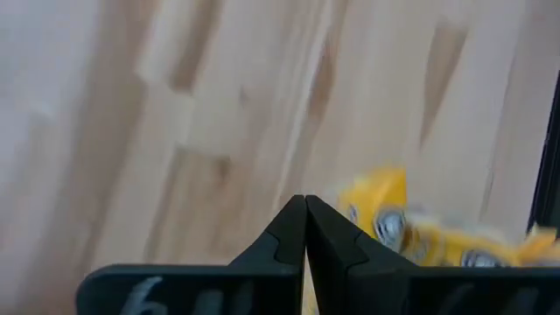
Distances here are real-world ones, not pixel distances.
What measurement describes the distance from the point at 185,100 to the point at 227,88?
3.3cm

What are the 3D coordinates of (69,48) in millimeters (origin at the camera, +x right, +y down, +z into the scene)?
(-155, -81, 205)

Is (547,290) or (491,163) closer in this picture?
(547,290)

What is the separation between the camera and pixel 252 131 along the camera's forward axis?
0.223 metres

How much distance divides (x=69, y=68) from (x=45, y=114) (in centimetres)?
3.7

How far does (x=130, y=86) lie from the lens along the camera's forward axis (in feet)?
0.690

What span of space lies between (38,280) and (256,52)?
0.228 metres

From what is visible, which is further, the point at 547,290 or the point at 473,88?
the point at 473,88

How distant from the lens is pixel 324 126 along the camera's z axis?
0.761 feet

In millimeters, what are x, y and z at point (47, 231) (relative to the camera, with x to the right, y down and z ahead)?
(-165, 50, 197)

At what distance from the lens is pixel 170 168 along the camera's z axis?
212 millimetres

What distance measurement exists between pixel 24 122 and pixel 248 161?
0.159 meters

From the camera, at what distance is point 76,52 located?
0.205 meters

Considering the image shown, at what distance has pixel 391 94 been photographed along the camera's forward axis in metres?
0.243

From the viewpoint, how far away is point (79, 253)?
7.87 inches

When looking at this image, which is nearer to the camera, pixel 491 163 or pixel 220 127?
pixel 220 127

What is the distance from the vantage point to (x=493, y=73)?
0.259 meters
